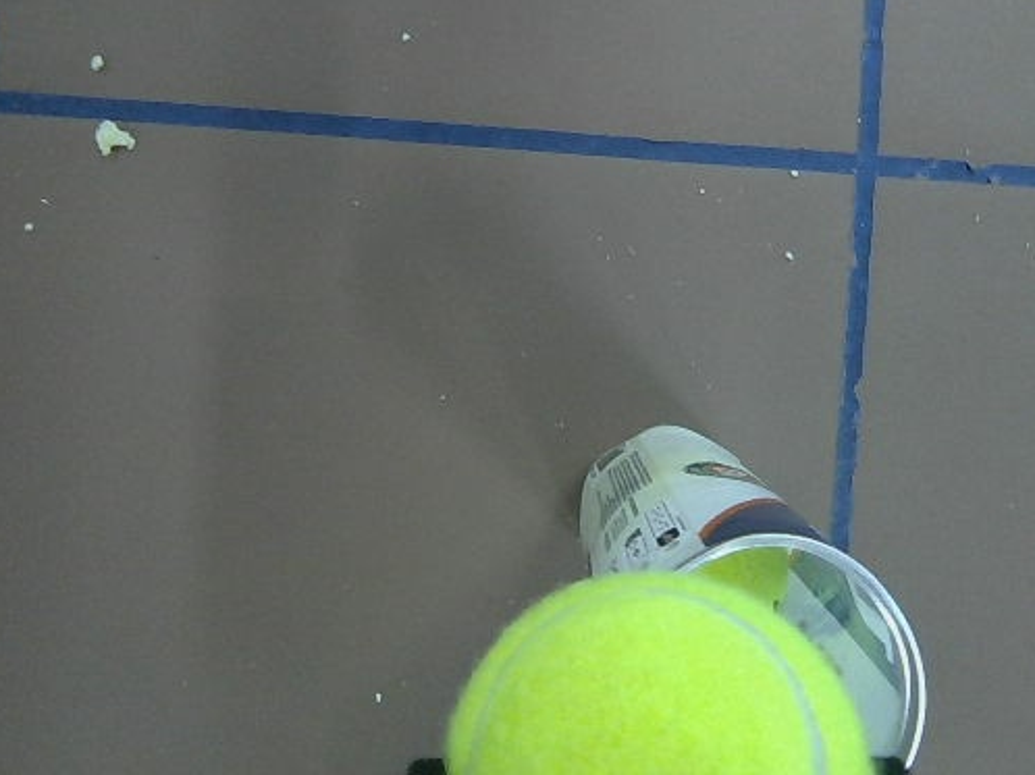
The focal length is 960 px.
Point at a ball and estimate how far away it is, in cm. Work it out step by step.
Location: (655, 672)
Opposite edges: (474, 673), (834, 673)
Apparent size = 834 - 474 = 360 px
Real size ~ 5.7 cm
Depth = focal length * real size / apparent size = 960 * 5.7 / 360 = 15.2 cm
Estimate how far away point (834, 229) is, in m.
0.438
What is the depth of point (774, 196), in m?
0.437
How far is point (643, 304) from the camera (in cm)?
43.4
